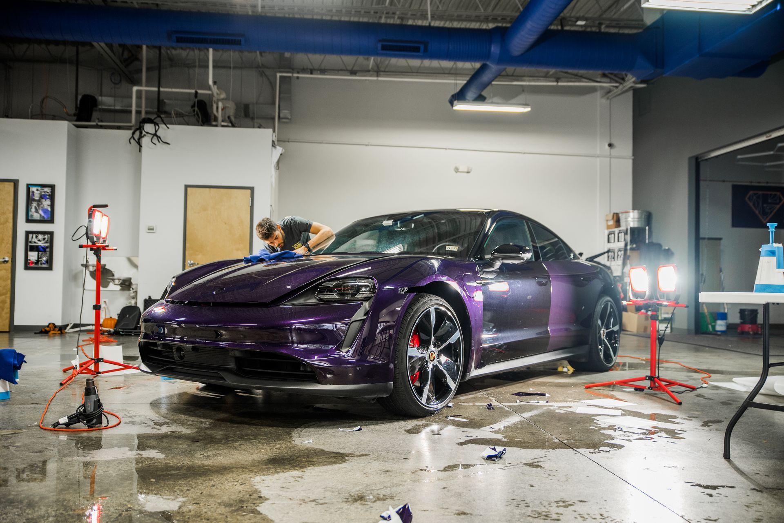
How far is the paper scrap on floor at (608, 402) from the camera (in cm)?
377.7
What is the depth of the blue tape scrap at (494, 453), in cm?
250.6
